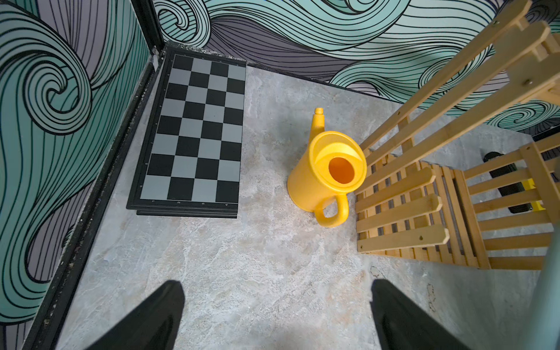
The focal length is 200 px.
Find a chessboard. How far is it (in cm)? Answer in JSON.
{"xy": [185, 183], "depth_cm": 31.2}
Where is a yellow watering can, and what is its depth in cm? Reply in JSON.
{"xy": [327, 174], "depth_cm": 28.0}
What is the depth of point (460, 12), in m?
0.40
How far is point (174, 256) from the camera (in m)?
0.31
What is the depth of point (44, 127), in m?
0.26
